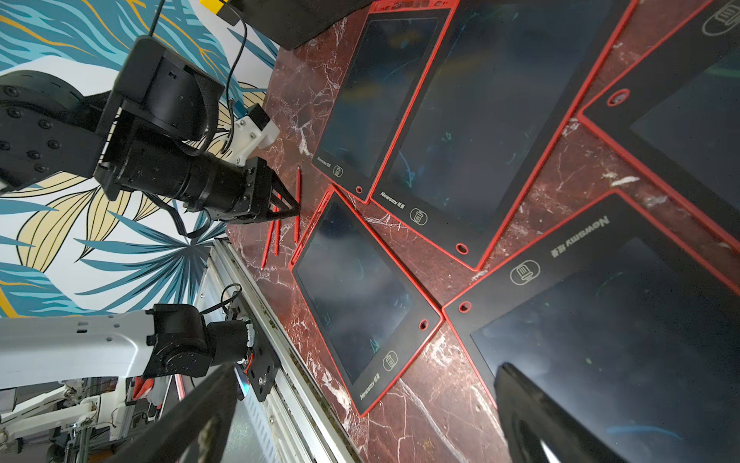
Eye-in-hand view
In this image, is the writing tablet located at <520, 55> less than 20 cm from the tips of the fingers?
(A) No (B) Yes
(A)
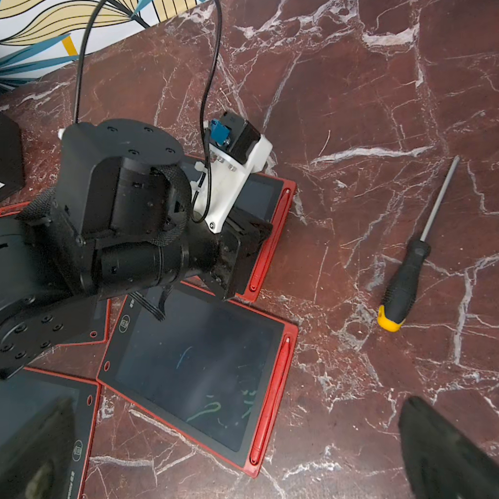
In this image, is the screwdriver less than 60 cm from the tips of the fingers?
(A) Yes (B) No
(A)
